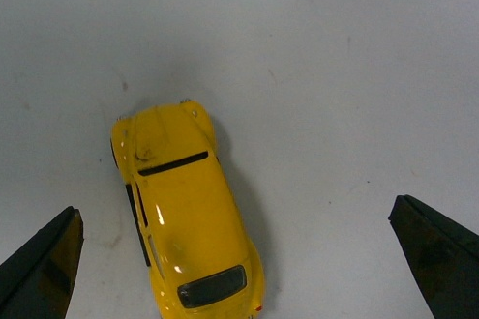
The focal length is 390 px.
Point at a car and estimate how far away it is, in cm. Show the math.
Pixel: (201, 254)
Opposite edges: (139, 239), (238, 211)
Size in the image = √((238 − 139)² + (239 − 211)²) = 103 px
Actual size ≈ 4.4 cm
Distance from the camera = focal length × actual size / size in the image = 390 × 4.4 / 103 = 16.7 cm
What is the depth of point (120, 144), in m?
0.177
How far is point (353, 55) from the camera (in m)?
0.239
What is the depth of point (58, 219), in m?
0.093
